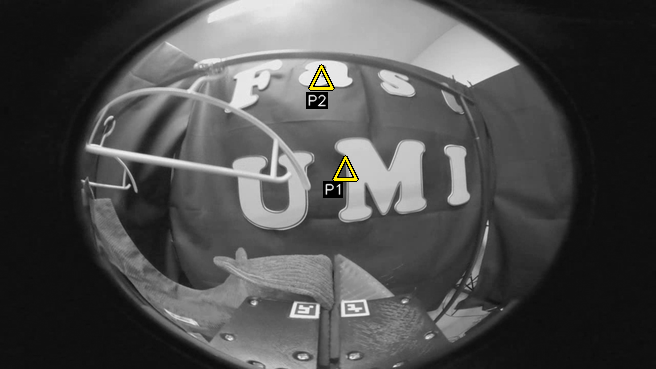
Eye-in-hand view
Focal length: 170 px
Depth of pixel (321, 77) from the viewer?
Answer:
56.7 cm.
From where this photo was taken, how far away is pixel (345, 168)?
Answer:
52.5 cm.
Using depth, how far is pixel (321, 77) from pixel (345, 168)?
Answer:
49.9 cm.
